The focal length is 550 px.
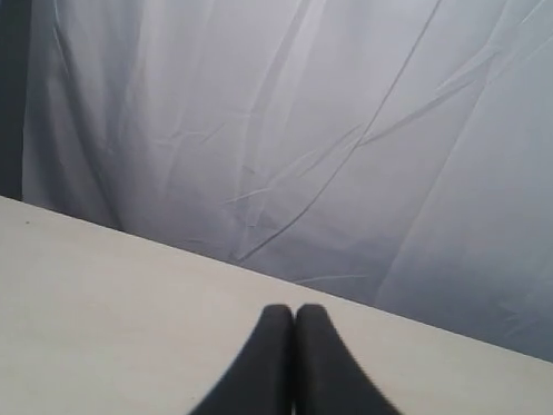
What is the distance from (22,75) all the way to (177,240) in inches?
14.18

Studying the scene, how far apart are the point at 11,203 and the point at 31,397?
320 millimetres

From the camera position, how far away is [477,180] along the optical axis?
85.1cm

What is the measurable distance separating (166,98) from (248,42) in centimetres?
14.9

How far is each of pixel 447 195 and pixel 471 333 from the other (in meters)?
0.283

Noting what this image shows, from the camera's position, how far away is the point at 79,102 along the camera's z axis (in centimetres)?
85.0

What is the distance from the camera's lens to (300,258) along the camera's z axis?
0.901m

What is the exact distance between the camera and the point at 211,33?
0.766m

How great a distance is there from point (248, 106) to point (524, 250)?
0.517m

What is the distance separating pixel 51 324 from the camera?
0.529 metres

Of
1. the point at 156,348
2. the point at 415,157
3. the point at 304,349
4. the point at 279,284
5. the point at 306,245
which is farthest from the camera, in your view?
the point at 306,245

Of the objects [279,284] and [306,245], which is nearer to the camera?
[279,284]

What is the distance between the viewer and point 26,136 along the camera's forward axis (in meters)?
0.925

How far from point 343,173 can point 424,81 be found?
17.8 cm

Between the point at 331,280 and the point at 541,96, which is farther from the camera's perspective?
the point at 331,280

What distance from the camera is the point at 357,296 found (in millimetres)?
931

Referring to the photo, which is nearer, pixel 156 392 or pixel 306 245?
pixel 156 392

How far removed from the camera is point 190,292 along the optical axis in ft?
2.155

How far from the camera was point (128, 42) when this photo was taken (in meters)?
0.789

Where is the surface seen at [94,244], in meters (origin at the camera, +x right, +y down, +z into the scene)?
(-0.221, 0.044, 0.674)

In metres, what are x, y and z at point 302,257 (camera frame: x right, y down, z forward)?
(0.042, 0.082, 0.901)

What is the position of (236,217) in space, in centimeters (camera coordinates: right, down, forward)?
(-6.4, 1.6, 87.5)

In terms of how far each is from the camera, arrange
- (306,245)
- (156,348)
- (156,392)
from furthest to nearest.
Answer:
(306,245)
(156,348)
(156,392)
